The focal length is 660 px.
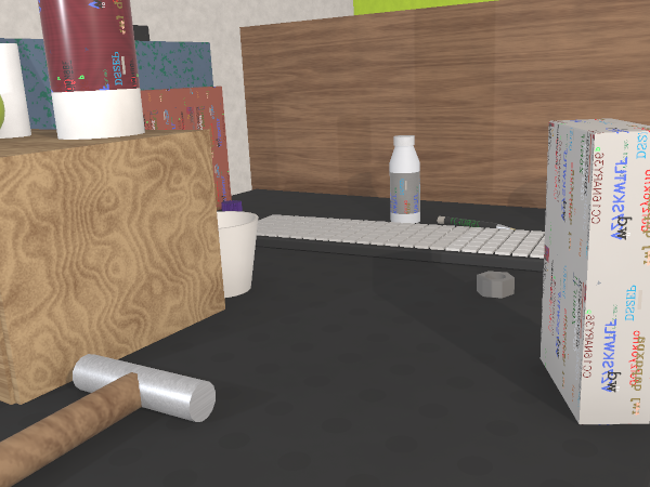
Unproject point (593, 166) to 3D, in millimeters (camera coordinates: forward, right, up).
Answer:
(369, 150, 43)

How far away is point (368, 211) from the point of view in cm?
107.1

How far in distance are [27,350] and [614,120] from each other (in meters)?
0.43

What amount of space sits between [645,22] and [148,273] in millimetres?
749

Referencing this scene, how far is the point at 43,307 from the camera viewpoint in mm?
479

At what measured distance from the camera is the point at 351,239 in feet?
2.71

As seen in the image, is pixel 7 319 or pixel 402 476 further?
pixel 7 319

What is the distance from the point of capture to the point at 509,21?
99.3cm

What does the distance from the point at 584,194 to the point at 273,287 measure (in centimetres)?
39.0

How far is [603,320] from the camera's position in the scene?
391 mm

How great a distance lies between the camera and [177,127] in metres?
1.05

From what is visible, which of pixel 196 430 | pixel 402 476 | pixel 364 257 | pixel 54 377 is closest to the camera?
pixel 402 476

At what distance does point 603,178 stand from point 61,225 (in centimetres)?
36.9

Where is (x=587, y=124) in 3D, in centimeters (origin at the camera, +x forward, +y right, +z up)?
(41.4, 16.5, 7.5)

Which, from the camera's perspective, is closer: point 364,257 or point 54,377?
point 54,377

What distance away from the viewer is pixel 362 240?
0.82m

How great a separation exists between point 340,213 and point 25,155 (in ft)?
2.14

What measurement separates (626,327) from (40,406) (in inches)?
15.49

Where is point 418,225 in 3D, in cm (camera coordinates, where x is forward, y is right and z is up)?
(88.2, 12.5, 2.4)

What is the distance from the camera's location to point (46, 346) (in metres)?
0.48

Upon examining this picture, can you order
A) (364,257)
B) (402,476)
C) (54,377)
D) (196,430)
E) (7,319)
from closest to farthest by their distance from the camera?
(402,476), (196,430), (7,319), (54,377), (364,257)

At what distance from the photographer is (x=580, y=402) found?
405mm
